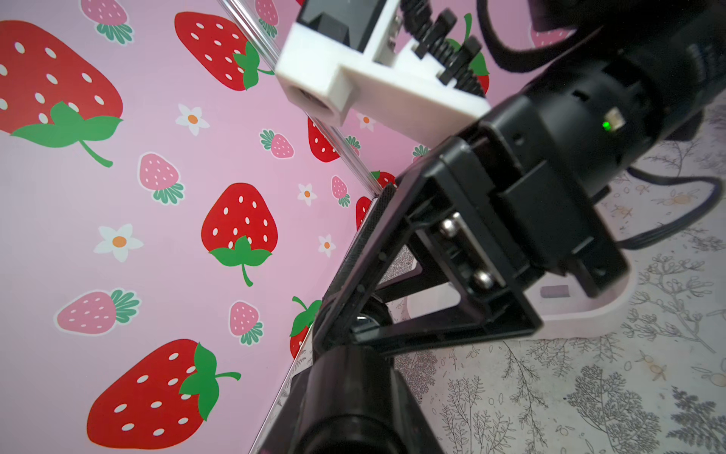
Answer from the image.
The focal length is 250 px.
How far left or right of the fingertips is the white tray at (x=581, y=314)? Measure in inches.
8.6 inches right
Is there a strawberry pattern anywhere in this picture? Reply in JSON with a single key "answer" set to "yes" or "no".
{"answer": "yes"}
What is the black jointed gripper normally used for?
It is used for grasping and holding objects so a robot or person can move them.
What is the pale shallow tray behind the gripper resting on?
A surface with a grey plant print
